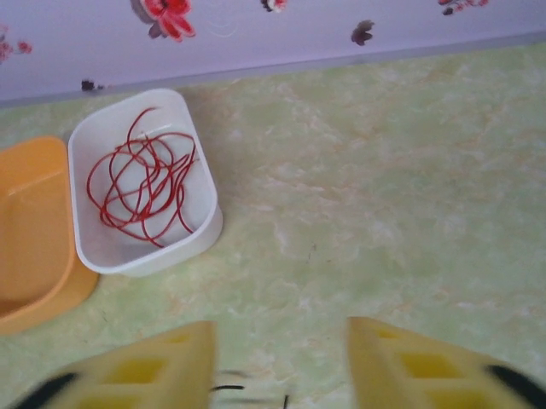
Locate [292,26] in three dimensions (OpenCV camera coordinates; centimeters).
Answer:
(2.5, -26.9, 49.8)

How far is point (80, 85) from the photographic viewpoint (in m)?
0.600

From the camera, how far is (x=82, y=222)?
0.380 metres

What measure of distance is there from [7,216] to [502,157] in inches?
26.22

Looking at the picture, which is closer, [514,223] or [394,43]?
[514,223]

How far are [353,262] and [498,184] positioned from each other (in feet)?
0.642

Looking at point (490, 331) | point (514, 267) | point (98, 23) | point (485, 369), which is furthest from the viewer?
point (98, 23)

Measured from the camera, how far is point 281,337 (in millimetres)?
345

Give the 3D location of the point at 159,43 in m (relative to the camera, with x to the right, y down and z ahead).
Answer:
(-0.184, -0.258, 0.524)

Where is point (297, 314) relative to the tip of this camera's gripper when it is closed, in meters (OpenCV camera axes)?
(0.022, 0.080, 0.260)

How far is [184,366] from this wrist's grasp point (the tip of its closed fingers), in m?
0.034

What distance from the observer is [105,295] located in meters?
0.397

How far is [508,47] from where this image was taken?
0.475m

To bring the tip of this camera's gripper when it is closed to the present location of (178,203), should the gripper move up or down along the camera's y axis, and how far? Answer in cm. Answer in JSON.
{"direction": "up", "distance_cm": 3.9}

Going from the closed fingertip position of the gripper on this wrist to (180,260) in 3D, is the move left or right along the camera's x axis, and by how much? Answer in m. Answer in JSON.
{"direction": "left", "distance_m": 0.111}

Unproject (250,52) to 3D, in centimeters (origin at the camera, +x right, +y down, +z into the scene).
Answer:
(-4.1, -24.8, 53.8)

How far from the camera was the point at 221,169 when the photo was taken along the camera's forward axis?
45.5 centimetres

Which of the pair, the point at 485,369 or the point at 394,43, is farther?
the point at 394,43

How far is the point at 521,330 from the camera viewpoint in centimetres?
31.4

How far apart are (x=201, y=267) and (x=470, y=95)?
0.422m

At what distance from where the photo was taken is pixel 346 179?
16.44 inches

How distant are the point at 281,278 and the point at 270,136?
7.95 inches

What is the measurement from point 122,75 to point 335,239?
47.5cm

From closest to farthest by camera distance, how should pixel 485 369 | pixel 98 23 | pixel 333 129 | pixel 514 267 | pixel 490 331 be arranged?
pixel 485 369
pixel 490 331
pixel 514 267
pixel 333 129
pixel 98 23

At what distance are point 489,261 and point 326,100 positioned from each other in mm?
293

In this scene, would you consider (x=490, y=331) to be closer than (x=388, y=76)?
Yes

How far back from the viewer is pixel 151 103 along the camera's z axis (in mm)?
464
